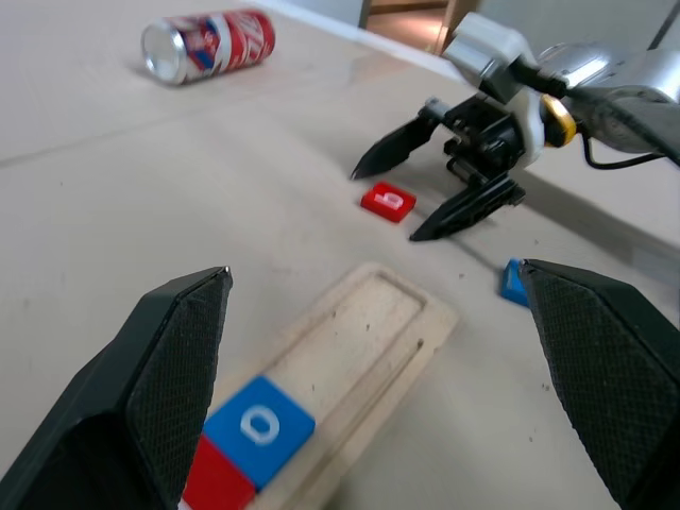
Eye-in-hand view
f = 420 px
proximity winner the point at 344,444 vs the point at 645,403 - the point at 645,403
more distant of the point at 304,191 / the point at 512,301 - the point at 304,191
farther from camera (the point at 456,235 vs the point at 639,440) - the point at 456,235
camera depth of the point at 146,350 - 6.5 centimetres
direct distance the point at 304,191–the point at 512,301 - 15.0 centimetres
